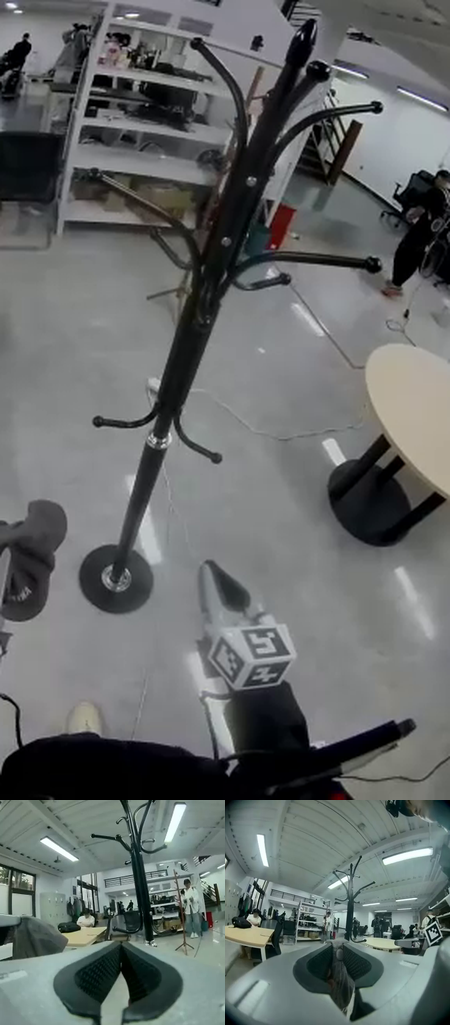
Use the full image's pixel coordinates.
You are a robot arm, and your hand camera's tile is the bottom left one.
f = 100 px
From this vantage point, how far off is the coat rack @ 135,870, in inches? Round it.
about 15 inches

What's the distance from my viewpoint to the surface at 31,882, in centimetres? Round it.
about 312 centimetres

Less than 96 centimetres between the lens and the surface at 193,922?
no

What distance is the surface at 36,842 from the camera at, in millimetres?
about 1927 millimetres

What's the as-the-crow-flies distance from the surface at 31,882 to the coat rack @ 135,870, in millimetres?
about 4081 millimetres

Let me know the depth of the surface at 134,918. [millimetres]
about 2968 millimetres

